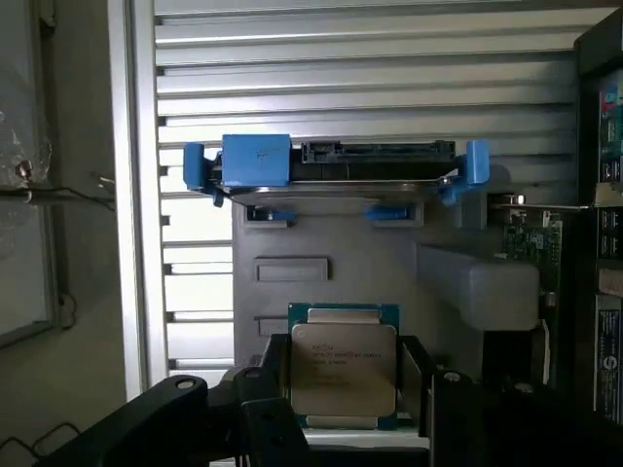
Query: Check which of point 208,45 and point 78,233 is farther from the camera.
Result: point 78,233
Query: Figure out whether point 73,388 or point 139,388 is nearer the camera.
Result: point 139,388
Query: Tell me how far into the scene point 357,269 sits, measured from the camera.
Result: Roughly 300 mm from the viewpoint.
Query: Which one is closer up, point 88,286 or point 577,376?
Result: point 577,376
